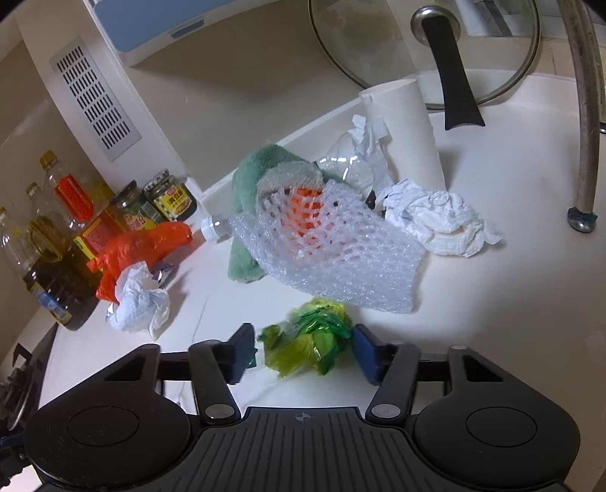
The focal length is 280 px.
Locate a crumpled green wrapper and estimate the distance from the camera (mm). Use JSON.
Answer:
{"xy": [306, 341], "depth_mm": 134}

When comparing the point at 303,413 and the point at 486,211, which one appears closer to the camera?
the point at 303,413

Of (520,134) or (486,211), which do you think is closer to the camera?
(486,211)

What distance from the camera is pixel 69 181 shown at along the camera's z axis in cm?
37.0

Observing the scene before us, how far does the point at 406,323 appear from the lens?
16.4cm

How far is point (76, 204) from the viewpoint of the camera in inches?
15.25

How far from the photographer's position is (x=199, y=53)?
0.28 metres

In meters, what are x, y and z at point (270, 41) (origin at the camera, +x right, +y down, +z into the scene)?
(-0.041, -0.310, 0.308)

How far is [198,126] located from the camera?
0.32 metres

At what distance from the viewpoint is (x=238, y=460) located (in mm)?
42

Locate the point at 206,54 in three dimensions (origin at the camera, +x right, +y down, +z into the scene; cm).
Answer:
(-12.2, -26.8, 27.9)

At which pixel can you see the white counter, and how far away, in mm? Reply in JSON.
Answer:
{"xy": [473, 322], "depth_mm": 141}

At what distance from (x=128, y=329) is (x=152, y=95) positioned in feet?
0.92

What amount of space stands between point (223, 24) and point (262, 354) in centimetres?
39.7

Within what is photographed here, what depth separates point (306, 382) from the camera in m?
0.17

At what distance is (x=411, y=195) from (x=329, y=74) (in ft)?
0.98

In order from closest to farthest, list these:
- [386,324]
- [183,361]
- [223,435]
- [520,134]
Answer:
1. [223,435]
2. [183,361]
3. [386,324]
4. [520,134]

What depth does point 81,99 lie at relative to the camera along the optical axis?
36.4cm

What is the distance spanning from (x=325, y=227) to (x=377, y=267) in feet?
0.15

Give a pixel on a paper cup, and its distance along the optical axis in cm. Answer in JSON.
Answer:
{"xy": [405, 125], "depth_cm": 18.8}
